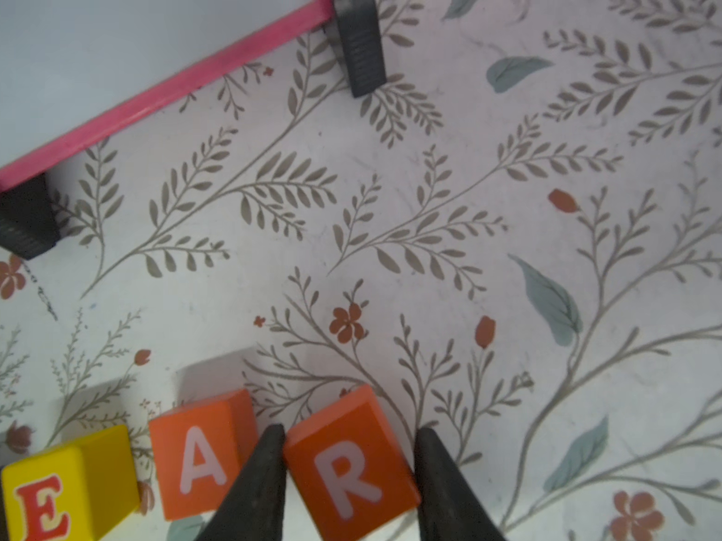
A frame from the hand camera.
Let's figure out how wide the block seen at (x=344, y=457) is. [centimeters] 3.1 cm
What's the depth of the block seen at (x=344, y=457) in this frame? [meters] 0.088 m
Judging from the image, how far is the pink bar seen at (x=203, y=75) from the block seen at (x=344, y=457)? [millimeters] 121 mm
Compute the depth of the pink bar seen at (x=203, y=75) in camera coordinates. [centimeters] 10.3 cm
